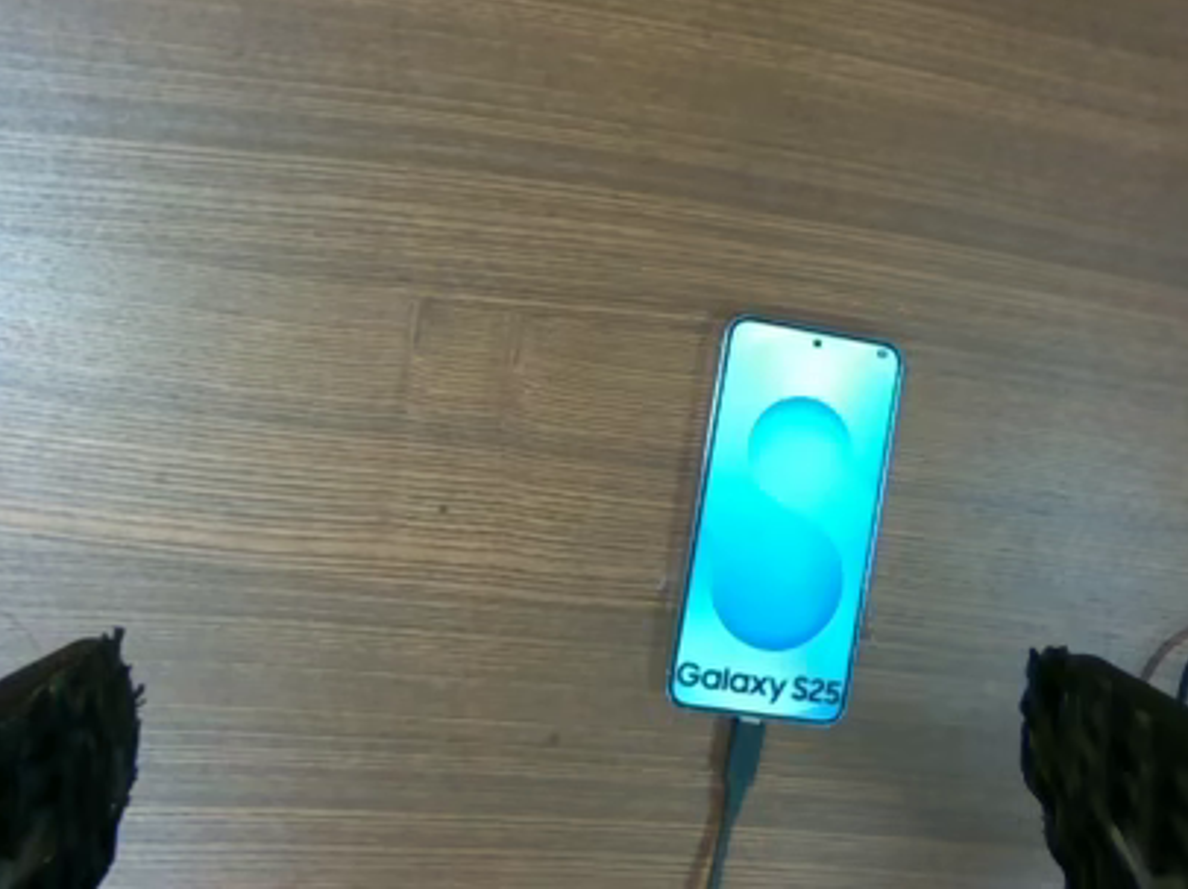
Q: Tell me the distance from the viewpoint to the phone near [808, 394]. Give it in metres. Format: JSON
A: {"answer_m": 0.356}
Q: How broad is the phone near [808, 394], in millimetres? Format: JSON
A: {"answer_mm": 69}
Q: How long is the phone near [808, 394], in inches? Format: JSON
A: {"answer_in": 5.7}
